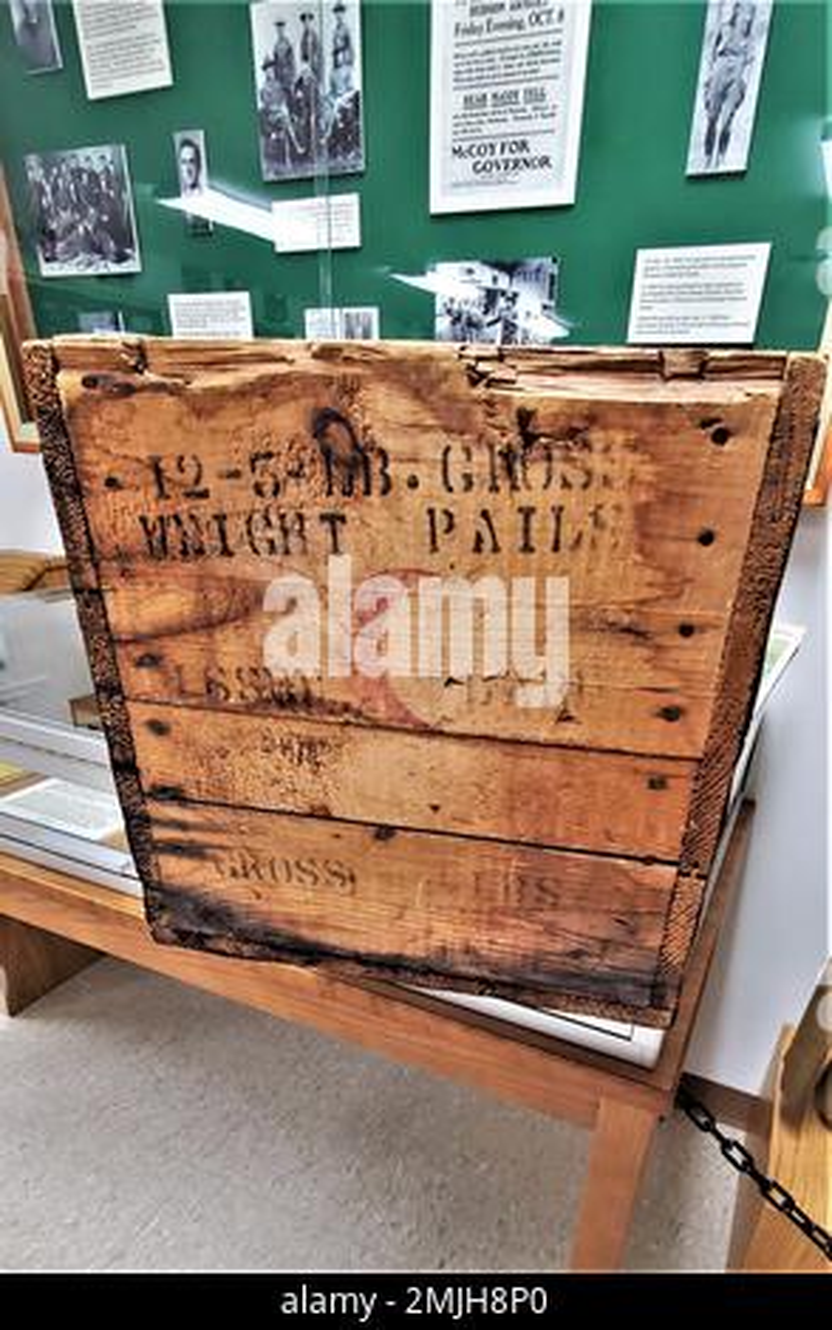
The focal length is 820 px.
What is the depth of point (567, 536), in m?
0.425
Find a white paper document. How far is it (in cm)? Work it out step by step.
Location: (697, 295)
Edges: (632, 309), (765, 278)
Size in the image = √((765 − 632)² + (309 − 278)²) = 137 px
True size ≈ 13.5 cm
Distance from the camera = focal length × true size ÷ size in the image = 820 × 13.5 ÷ 137 = 80.8 cm
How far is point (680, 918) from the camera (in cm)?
49.0
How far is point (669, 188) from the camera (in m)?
0.790
